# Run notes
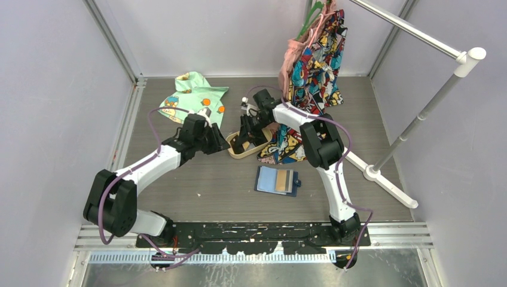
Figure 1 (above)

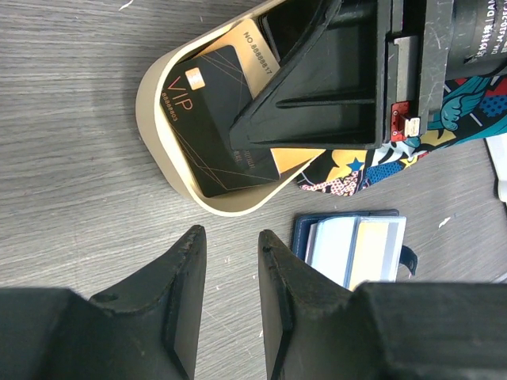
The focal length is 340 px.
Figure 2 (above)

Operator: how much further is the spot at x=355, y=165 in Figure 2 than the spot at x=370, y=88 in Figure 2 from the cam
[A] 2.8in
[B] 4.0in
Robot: B
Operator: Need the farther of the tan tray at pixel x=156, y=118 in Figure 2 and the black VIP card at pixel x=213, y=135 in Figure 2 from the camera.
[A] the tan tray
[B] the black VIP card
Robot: B
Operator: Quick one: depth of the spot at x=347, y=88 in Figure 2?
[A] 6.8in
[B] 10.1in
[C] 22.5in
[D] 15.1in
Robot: A
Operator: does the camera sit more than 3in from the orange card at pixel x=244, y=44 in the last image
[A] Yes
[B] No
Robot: A
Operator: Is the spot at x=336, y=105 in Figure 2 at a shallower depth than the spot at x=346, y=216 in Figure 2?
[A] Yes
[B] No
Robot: A
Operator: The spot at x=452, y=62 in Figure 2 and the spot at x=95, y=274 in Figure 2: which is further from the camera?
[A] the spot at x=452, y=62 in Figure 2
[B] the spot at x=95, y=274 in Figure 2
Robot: B
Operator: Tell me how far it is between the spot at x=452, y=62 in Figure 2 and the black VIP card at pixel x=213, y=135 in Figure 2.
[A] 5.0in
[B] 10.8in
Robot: A
